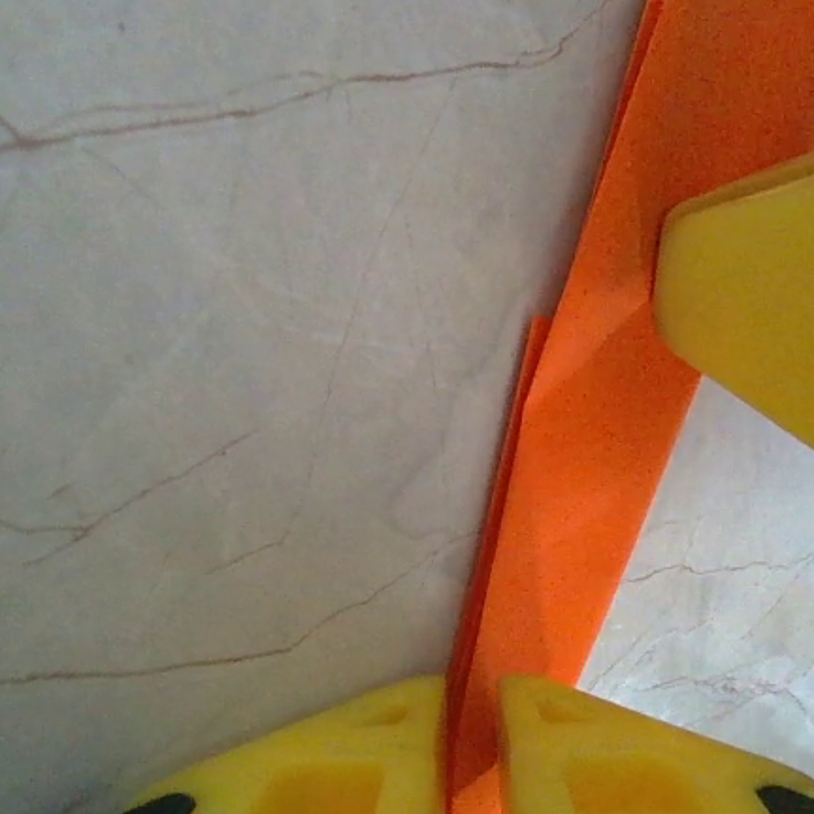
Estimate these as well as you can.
Operator: Before grasping the orange paper at (748, 68), should you move the gripper right? Return a boolean.
Robot: true
Operator: How far away does the orange paper at (748, 68) sit from the point where this was shot? I need it in cm. Digits only.
Robot: 10.8
